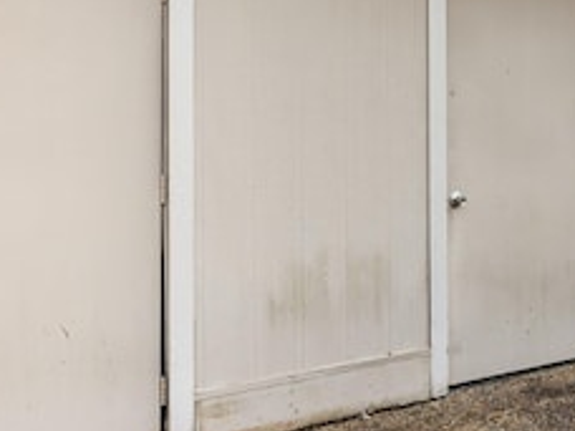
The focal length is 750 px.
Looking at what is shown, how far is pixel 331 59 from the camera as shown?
402cm

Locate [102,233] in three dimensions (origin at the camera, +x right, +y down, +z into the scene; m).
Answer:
(-0.79, 0.06, 3.80)

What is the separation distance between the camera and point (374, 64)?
13.5ft

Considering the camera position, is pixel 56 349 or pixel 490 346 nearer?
pixel 56 349

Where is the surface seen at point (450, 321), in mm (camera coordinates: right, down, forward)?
(969, 629, 4455)

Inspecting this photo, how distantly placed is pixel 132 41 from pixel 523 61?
7.45ft

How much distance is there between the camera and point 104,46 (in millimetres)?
3685

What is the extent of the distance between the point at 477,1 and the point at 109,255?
2.43 m

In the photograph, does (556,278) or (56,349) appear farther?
(556,278)

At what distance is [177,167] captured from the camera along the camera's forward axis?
3797 millimetres

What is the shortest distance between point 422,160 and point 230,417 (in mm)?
1640

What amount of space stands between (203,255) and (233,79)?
2.85 ft

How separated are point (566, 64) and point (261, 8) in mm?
2030

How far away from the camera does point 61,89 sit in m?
3.65

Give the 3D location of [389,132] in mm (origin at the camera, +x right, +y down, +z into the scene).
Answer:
(573, -463, 4185)

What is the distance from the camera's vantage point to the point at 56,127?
3.67 meters

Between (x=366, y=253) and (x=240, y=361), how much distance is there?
835 millimetres

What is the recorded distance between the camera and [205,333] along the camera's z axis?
3945mm

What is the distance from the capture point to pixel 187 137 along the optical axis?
380 centimetres

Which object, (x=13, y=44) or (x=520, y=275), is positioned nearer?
(x=13, y=44)

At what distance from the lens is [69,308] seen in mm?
3781
